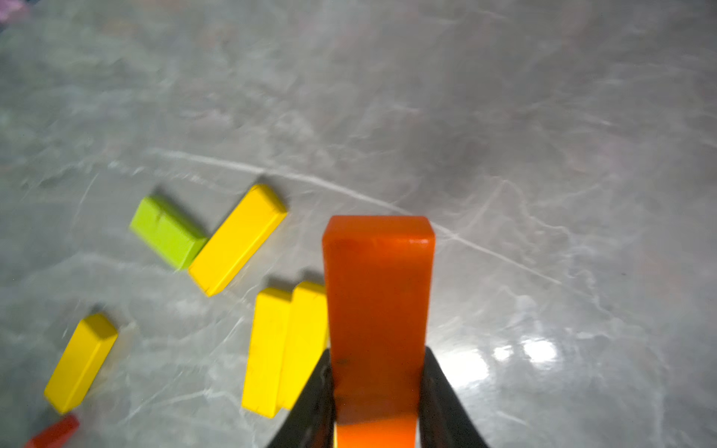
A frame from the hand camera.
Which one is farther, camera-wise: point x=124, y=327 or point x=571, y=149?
Point x=124, y=327.
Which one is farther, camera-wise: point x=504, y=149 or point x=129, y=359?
Point x=129, y=359.
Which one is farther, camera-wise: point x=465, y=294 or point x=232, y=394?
Point x=232, y=394.
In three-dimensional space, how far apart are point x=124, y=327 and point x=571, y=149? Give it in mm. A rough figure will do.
402 mm.
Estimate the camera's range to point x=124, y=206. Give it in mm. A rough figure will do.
237 mm.
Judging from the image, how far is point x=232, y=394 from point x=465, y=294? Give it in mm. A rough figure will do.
217 mm.
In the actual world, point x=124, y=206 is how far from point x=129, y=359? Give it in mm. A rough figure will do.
139 mm.
